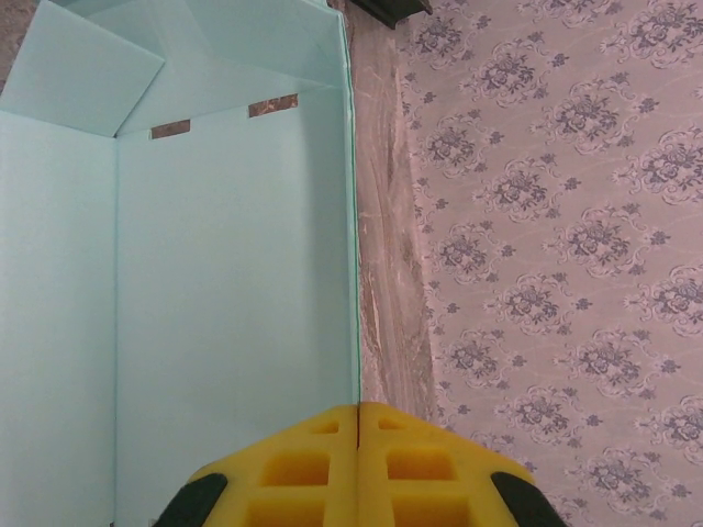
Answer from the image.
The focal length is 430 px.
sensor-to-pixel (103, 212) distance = 16 cm
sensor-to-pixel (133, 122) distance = 16 cm
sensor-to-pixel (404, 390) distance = 39 cm
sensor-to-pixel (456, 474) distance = 7 cm
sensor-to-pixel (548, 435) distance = 44 cm
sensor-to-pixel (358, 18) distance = 37 cm
